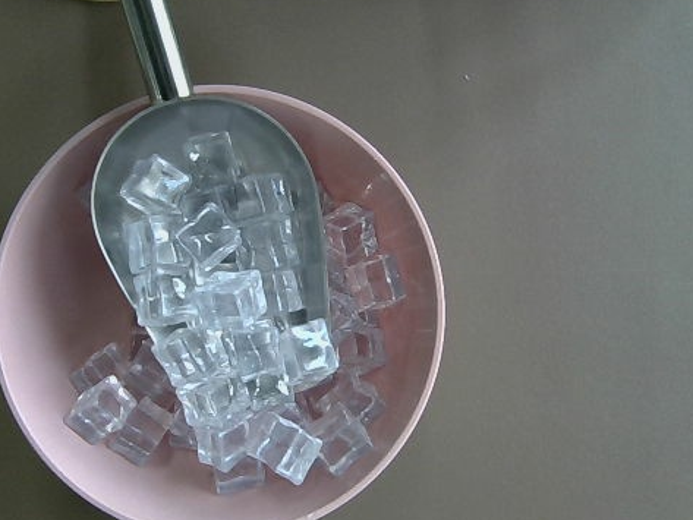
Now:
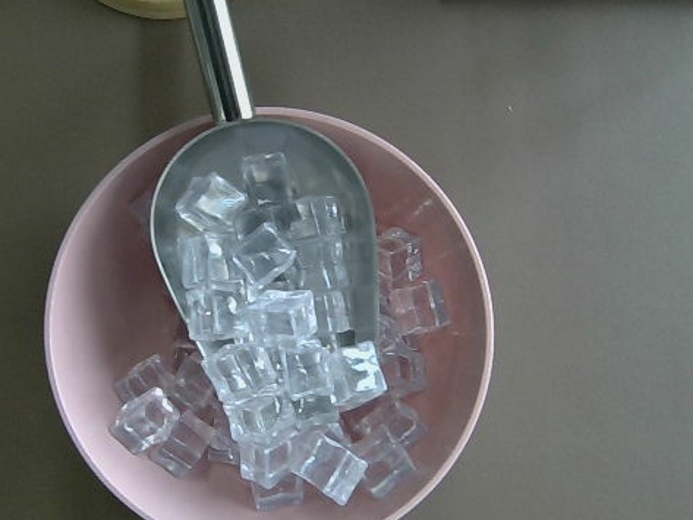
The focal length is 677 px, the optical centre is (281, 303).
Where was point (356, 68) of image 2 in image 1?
[308, 42]
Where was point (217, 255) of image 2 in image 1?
[163, 239]
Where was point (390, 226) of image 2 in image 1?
[344, 201]
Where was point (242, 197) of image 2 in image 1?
[186, 178]
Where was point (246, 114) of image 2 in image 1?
[183, 93]
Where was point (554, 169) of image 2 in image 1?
[513, 137]
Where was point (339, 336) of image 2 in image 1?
[290, 315]
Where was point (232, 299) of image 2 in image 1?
[180, 283]
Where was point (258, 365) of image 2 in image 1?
[209, 348]
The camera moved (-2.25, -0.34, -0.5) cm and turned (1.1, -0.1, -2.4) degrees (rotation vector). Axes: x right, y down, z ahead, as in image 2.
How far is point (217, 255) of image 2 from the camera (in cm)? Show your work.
In image 1: (163, 239)
Lens distortion: small
Without the rotation = (163, 239) rotated by (-1.1, 0.1, 2.4) degrees = (167, 247)
Disparity in x = 167 - 217 = -50 px
Pixels from centre = 167 - 281 = -114 px
Depth = (focal length * move right - pixels from centre * move ahead) / disparity = (677 * (-2.25) - (-114) * (-0.5)) / (-50) = (-1523.25 - 57) / (-50) = -1580.25 / (-50) = 31.6 cm
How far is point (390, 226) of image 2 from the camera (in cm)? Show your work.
In image 1: (344, 201)
Lens distortion: small
Without the rotation = (344, 201) rotated by (-1.1, 0.1, 2.4) degrees = (349, 217)
Disparity in x = 349 - 390 = -41 px
Pixels from centre = 349 - 281 = 68 px
Depth = (focal length * move right - pixels from centre * move ahead) / disparity = (677 * (-2.25) - 68 * (-0.5)) / (-41) = (-1523.25 - (-34)) / (-41) = -1489.25 / (-41) = 36.3 cm
